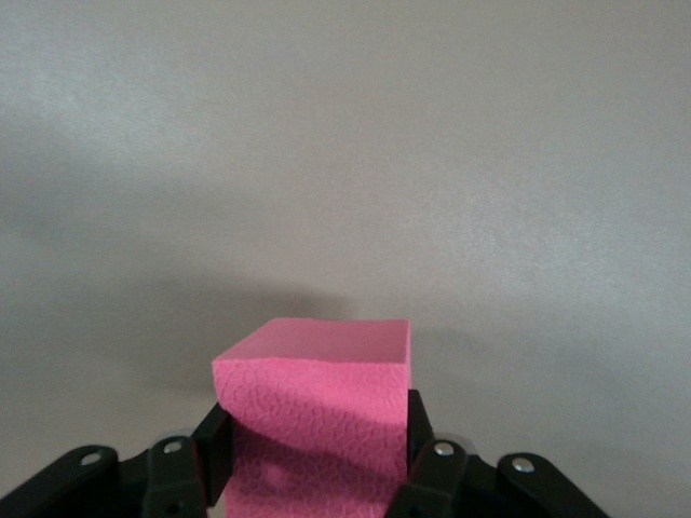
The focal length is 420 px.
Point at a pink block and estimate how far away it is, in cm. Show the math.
Pixel: (313, 389)
Endpoints: (235, 418), (406, 418)
Span in the image = 406 − 235 = 171 px
Physical span ≈ 5.2 cm
Depth = focal length × physical span / span in the image = 420 × 5.2 / 171 = 12.8 cm
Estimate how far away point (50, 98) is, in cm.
21.5
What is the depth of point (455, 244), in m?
0.235
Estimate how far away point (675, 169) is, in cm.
23.7
